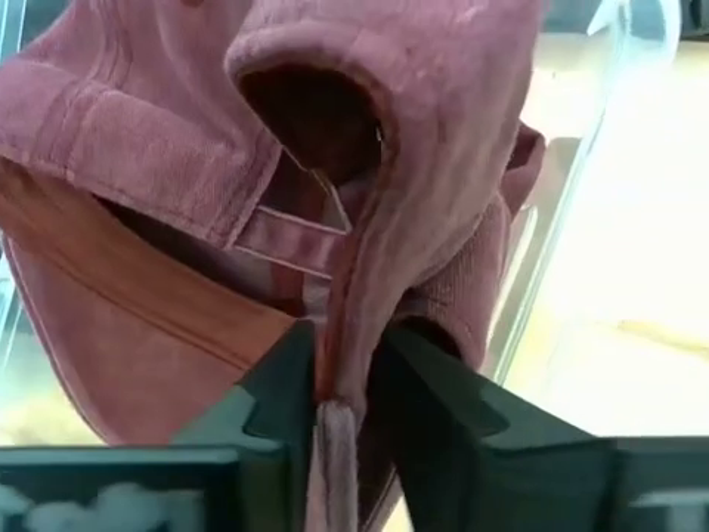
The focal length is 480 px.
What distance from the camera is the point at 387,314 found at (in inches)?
3.56

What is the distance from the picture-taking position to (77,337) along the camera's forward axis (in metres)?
0.149

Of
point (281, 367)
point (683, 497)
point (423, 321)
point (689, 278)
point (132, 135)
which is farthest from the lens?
point (689, 278)

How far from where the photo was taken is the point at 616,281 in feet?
0.833

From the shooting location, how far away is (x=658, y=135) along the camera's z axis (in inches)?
9.85

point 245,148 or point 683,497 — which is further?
point 245,148

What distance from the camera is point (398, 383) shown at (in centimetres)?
9.0

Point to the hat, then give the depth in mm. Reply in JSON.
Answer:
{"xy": [209, 164], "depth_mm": 128}

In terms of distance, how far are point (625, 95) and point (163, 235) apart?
23.3 centimetres

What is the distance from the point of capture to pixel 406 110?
0.253ft

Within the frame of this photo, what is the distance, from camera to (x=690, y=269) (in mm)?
246

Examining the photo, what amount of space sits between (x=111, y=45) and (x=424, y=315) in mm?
115

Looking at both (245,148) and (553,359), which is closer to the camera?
(245,148)

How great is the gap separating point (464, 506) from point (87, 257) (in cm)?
12.9

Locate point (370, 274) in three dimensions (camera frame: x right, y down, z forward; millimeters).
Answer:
(2, 1, 84)

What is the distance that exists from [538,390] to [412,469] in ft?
0.648

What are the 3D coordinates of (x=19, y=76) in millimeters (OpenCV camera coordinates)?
(-94, -53, 125)

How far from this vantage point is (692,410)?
0.798ft
